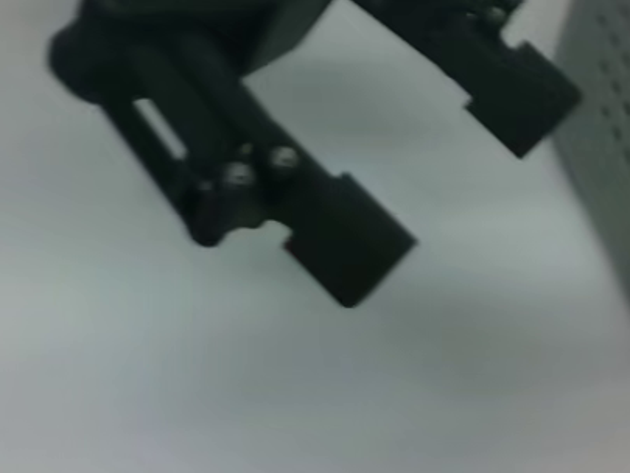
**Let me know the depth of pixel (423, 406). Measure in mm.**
Approximately 271 millimetres.

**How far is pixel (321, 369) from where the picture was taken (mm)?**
Approximately 277 millimetres.

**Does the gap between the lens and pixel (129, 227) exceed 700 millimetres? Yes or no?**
No.

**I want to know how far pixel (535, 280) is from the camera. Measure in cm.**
Approximately 30.5 centimetres.

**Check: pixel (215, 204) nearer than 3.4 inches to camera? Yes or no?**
No.

